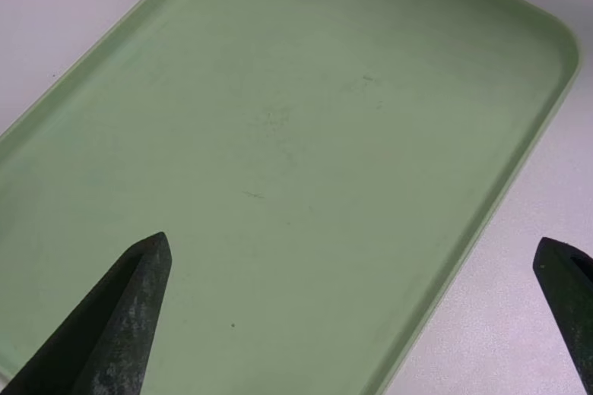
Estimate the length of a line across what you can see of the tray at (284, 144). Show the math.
Physical size: about 27.1 cm
Edge pixels: (61, 78), (434, 308)
Size in pixels = sqrt((434 - 61)^2 + (308 - 78)^2) = 438 px
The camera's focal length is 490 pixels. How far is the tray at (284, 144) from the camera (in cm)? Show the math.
Distance = focal length * physical size / size in pixels = 490 * 27.1 / 438 = 30.3 cm
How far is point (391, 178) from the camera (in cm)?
30.1
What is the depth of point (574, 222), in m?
0.30
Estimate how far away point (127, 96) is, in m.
0.32
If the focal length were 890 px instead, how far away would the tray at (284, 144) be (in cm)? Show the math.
Distance = focal length * physical size / size in pixels = 890 * 27.1 / 438 = 55.1 cm
